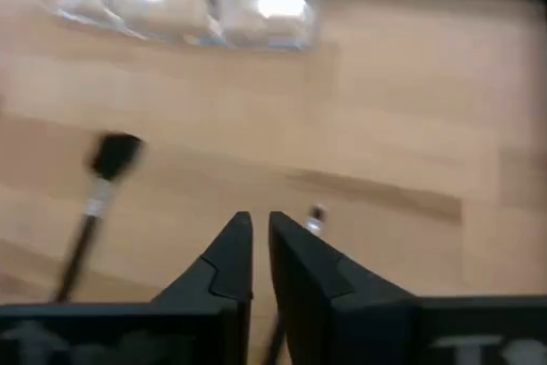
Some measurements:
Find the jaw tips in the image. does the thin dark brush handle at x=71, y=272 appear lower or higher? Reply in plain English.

In the image, the thin dark brush handle at x=71, y=272 appears lower than the jaw tips.

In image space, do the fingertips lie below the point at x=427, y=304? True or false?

False.

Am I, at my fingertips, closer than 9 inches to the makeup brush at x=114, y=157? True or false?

True

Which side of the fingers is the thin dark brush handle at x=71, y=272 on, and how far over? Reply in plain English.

Roughly 3.6 inches left for the thin dark brush handle at x=71, y=272.

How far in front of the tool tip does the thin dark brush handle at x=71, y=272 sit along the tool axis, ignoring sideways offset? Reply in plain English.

1.9 inches in the pointing direction.

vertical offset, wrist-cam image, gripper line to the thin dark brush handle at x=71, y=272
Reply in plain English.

Move 2.1 inches down.

